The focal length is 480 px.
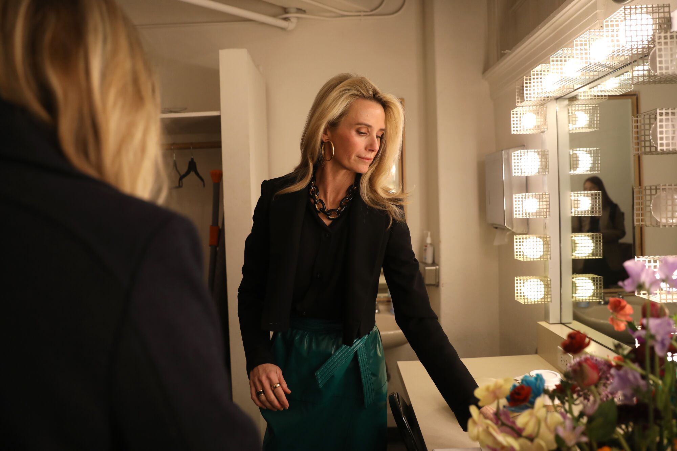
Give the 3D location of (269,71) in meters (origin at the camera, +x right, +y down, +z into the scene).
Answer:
(-0.43, -0.96, 2.98)

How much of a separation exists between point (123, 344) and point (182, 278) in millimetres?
76

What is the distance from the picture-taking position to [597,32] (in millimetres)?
1467

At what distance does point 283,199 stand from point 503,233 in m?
1.54

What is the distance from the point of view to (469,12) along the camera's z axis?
272 cm

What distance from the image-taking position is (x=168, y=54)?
298 centimetres

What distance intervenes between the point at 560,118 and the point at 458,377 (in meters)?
1.35

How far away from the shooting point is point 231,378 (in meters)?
2.56

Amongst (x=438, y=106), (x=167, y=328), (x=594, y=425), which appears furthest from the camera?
(x=438, y=106)

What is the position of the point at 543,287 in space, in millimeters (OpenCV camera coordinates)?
(879, 265, 2053)

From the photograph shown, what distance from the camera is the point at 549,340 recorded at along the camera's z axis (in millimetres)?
1986

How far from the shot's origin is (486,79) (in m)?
2.70

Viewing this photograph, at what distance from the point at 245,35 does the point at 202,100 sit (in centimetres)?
49

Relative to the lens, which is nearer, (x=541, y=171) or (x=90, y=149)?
(x=90, y=149)

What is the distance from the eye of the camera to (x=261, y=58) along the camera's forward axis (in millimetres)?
2980

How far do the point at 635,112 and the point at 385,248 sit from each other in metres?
0.91

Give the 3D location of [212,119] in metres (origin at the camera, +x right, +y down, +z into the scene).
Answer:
(-0.69, -0.58, 2.63)

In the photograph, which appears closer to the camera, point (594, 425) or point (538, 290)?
point (594, 425)

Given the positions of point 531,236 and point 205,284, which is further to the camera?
point 531,236

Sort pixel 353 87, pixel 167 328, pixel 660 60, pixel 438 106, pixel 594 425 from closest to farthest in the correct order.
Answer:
pixel 167 328
pixel 594 425
pixel 660 60
pixel 353 87
pixel 438 106

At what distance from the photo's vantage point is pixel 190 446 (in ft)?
1.49

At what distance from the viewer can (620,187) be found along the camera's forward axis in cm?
168

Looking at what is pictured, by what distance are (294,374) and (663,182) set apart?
120cm
